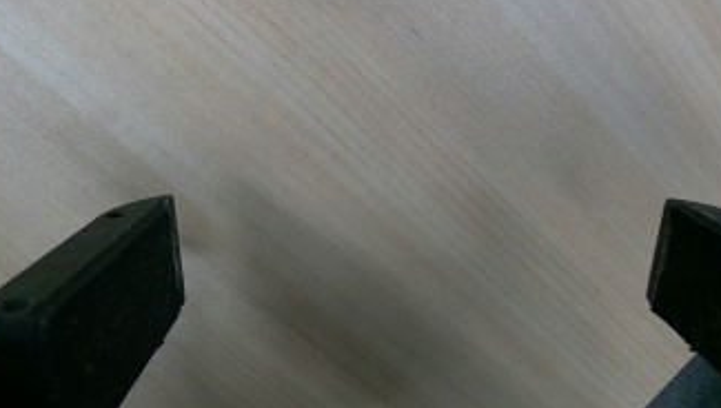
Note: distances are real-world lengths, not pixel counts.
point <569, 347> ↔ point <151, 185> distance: 116 millimetres
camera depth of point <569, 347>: 134 millimetres
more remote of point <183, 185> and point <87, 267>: point <183, 185>
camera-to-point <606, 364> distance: 137 millimetres
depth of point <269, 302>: 120 millimetres
